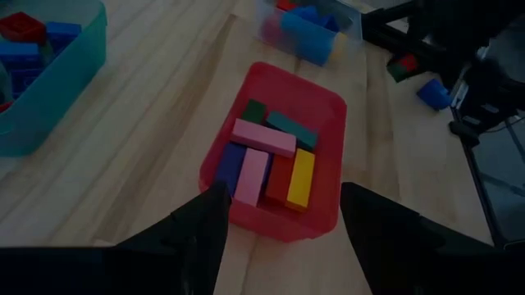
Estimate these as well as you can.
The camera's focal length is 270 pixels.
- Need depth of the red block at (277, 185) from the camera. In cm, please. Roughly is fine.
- 29 cm
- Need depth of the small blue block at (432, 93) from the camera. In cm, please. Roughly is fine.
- 50 cm
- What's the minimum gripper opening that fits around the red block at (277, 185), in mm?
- 24 mm
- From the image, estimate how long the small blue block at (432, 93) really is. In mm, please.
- 60 mm
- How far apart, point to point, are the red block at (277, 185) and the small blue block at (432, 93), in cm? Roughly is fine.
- 40 cm
